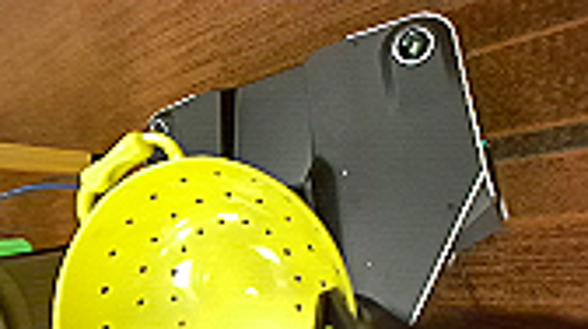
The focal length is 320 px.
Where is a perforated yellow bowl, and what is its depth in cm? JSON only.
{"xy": [204, 250], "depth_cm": 14.8}
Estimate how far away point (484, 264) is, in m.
0.628
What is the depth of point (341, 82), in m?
0.505
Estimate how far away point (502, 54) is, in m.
0.639
